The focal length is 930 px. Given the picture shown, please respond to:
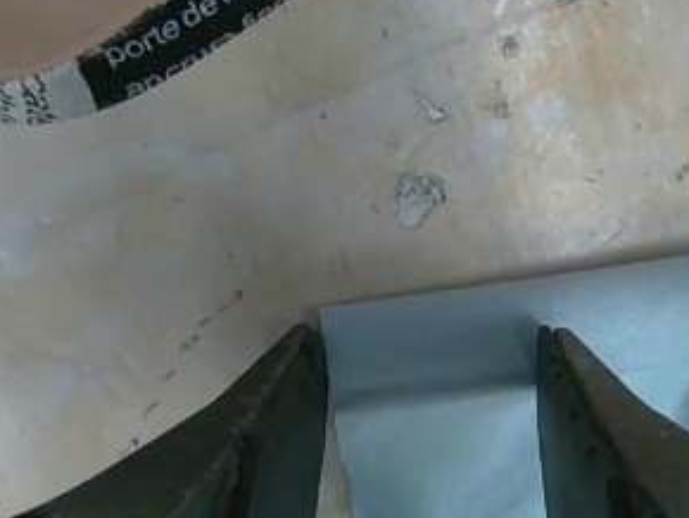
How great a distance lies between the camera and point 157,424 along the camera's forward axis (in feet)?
0.50

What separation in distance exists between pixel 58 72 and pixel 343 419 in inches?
3.17

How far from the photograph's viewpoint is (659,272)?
157mm

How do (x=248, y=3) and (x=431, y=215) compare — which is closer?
(x=248, y=3)

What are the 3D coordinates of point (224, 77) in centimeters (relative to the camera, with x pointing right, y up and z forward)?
(-1.8, 2.8, 14.4)

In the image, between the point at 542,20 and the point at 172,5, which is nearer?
the point at 172,5

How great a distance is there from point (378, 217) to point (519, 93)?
0.03 metres

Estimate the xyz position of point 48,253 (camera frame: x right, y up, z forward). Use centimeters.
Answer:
(-4.5, 0.1, 14.5)

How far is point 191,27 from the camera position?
0.303 ft

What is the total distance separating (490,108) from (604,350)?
0.05 metres

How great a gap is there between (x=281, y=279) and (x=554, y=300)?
45 millimetres

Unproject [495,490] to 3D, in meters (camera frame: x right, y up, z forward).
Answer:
(0.027, -0.040, 0.162)

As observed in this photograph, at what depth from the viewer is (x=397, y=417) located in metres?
0.15

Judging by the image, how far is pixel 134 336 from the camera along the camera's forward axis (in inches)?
5.90

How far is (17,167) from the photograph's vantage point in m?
0.14

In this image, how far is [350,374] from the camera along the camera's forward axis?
0.497 ft

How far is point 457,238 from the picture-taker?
0.507 ft

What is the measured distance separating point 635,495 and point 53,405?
0.324 ft

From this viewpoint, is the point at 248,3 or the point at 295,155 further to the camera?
the point at 295,155

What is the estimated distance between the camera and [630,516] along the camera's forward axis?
8.0 centimetres
